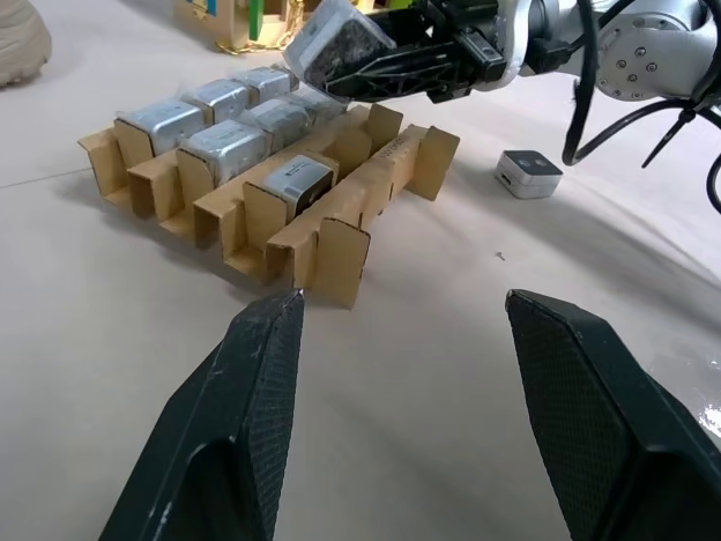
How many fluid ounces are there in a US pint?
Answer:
There are 16 US fluid ounces in a US pint.
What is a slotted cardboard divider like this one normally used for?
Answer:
Keeping packed items separated
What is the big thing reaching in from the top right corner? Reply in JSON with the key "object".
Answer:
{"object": "robot arm"}
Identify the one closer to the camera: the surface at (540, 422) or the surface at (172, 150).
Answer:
the surface at (540, 422)
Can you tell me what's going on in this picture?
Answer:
Two black gripper jaws frame a pale surface where a cardboard divider holds several small silvery boxes, while another robot arm grips a similar box at the top.
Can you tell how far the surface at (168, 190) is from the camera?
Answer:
9.3 inches
